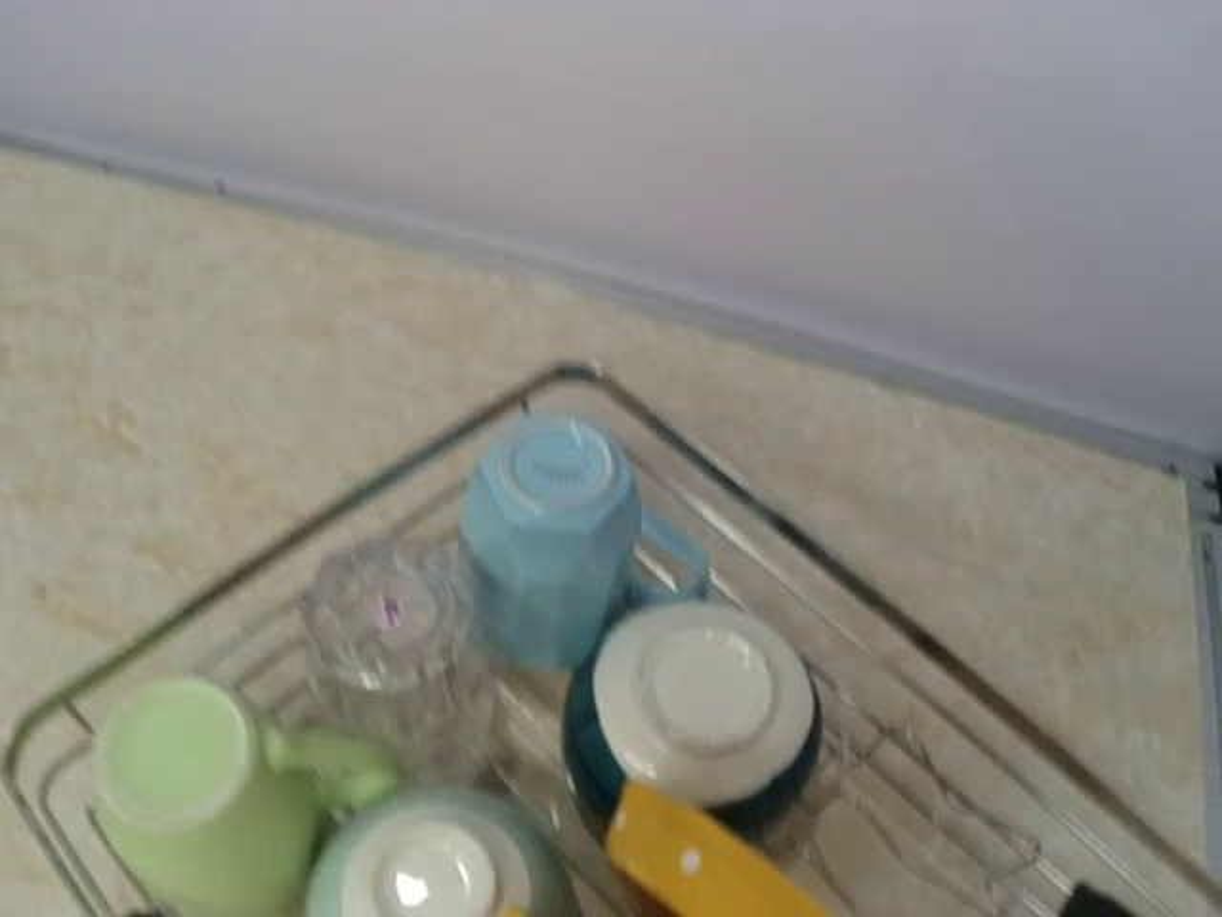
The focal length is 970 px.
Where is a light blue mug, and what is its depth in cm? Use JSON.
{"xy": [550, 535], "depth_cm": 37.1}
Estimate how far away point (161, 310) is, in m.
0.60
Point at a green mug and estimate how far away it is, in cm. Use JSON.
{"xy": [191, 784], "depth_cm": 29.9}
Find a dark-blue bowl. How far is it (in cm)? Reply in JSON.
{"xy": [697, 717], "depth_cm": 37.6}
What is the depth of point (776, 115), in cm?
55.3
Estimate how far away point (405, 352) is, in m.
0.60
